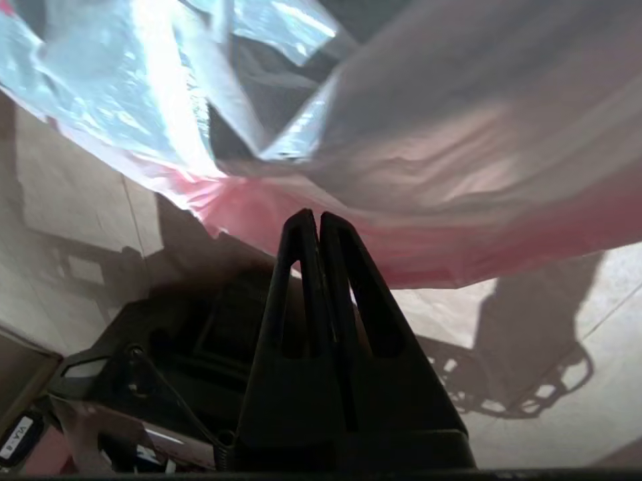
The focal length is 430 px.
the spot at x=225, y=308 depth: 532 mm
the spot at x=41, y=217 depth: 663 mm
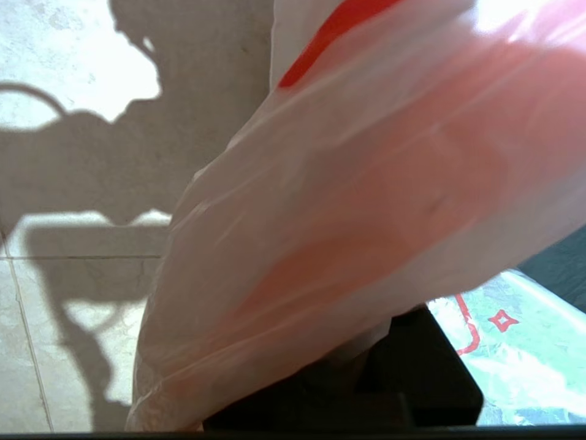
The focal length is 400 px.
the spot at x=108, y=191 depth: 336 mm
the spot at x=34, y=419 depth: 420 mm
